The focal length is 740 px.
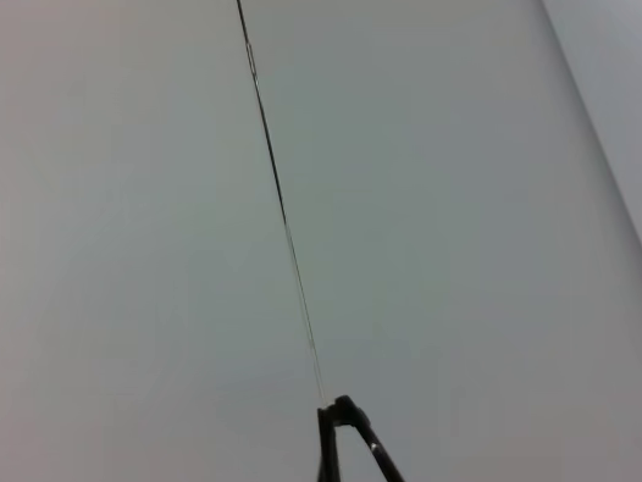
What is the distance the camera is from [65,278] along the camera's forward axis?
78.6cm

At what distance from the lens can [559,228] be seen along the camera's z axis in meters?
0.769

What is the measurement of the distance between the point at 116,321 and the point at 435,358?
0.332 metres

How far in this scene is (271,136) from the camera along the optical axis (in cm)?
82.1

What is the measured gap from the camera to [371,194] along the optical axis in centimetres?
79.6

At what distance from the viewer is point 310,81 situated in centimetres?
83.4

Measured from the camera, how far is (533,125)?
800 millimetres

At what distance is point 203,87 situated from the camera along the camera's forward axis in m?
0.840

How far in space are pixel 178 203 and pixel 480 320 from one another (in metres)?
0.343

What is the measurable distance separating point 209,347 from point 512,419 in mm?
310

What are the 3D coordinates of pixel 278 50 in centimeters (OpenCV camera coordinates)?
(-4.8, -21.6, 84.6)

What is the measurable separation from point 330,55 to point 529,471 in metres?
0.486

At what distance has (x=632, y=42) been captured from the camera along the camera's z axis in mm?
691

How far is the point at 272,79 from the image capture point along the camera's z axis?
32.97 inches

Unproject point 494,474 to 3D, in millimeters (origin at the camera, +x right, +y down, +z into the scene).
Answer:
(166, 224, 711)

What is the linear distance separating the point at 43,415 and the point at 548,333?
51.6 centimetres

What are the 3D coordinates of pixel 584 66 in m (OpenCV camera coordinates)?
(0.268, -0.178, 0.773)

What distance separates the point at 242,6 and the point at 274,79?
101mm
